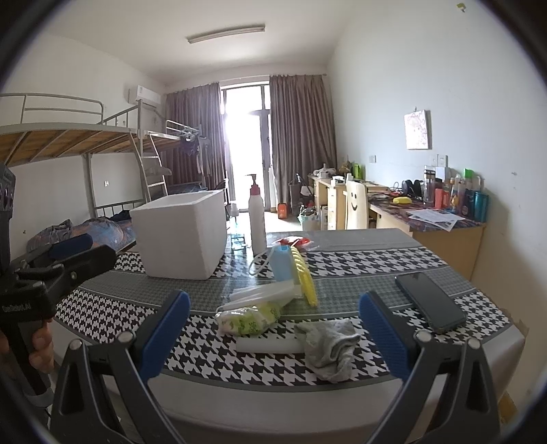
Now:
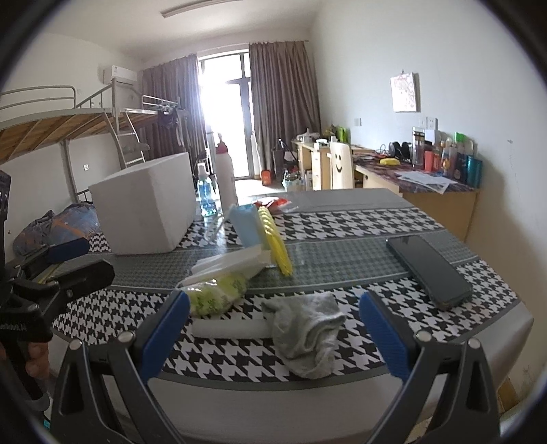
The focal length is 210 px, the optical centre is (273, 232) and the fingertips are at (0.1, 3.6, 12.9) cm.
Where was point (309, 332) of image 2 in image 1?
[333, 347]
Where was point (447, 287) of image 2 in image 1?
[443, 315]
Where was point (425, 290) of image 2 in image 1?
[425, 318]
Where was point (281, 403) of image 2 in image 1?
[310, 401]
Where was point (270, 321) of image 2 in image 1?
[302, 340]
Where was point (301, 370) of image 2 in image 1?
[326, 375]
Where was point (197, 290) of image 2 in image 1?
[239, 314]
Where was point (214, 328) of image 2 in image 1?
[254, 345]
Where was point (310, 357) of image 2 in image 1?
[334, 365]
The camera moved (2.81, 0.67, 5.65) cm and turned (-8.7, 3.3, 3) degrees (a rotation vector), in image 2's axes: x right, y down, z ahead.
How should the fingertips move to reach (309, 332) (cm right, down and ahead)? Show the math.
Match in image 1: (333, 347)
Lens distortion: too large to triangulate
Depth by eye: about 15.6 cm
Right of the camera: about 2.9 cm
Down from the camera: about 8.2 cm
Offset = (right, down, depth) - fingertips = (2.9, 8.2, 15.6) - (0.1, 3.6, 12.9) = (2.8, 4.6, 2.7) cm
Would closing now pinch that exact spot? no
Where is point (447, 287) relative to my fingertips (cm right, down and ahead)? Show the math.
Match in image 1: (443, 315)
Lens distortion: too large to triangulate
Depth by eye: about 18.3 cm
Right of the camera: about 21.1 cm
Down from the camera: about 6.7 cm
Offset = (right, down, depth) - fingertips = (21.1, 6.7, 18.3) - (0.1, 3.6, 12.9) = (21.0, 3.1, 5.4) cm
Would closing now pinch that exact spot? no
